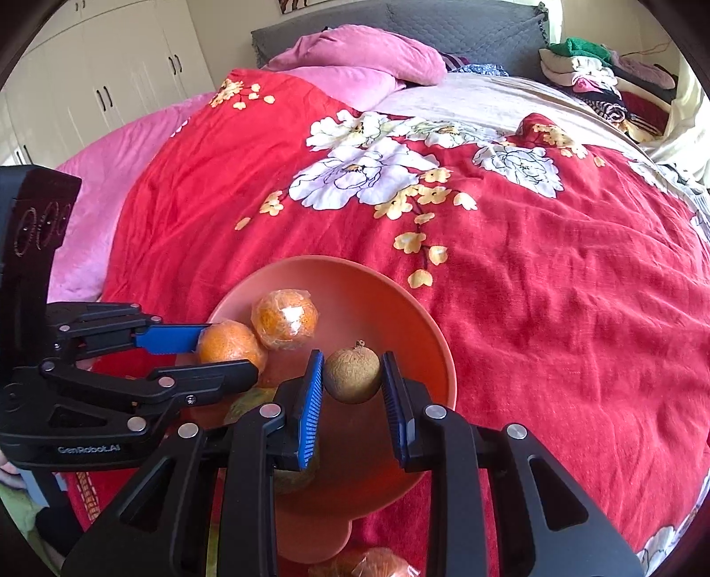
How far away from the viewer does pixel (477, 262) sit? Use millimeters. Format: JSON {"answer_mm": 160}
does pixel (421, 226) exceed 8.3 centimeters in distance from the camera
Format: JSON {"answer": true}
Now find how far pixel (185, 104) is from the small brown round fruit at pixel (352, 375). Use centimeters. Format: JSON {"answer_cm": 52.1}
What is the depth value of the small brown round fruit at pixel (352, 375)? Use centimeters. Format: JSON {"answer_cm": 10.5}
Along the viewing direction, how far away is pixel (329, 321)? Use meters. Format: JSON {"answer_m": 0.158}
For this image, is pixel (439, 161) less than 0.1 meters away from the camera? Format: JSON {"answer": false}
